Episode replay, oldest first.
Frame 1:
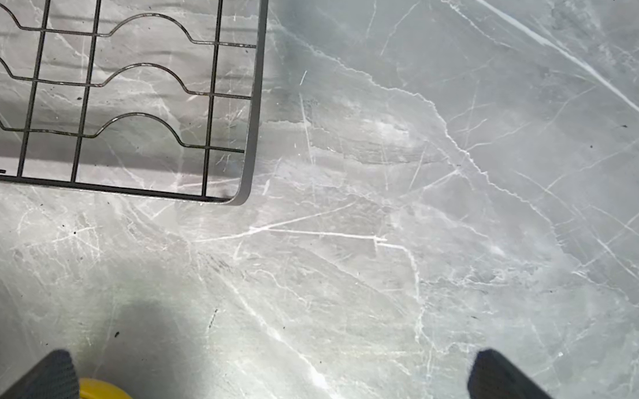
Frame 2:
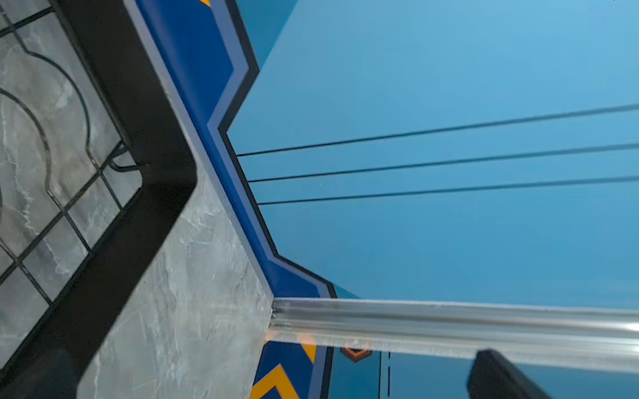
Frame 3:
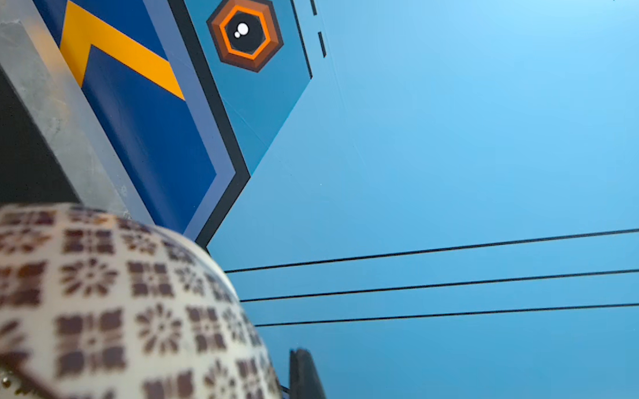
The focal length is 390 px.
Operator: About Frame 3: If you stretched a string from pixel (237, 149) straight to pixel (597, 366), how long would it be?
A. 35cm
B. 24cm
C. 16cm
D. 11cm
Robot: A. 35cm
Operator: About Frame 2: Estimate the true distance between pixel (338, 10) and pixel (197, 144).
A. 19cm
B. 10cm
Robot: A. 19cm
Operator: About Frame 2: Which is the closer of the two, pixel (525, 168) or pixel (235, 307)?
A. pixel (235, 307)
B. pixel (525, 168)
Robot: B. pixel (525, 168)
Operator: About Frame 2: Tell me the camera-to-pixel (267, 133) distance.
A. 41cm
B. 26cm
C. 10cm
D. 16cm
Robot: A. 41cm
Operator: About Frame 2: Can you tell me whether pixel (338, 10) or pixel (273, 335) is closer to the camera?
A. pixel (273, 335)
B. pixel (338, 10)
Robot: B. pixel (338, 10)
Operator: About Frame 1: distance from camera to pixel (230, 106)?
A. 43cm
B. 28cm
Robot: B. 28cm
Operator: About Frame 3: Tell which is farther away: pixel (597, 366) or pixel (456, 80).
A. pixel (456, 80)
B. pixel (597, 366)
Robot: B. pixel (597, 366)
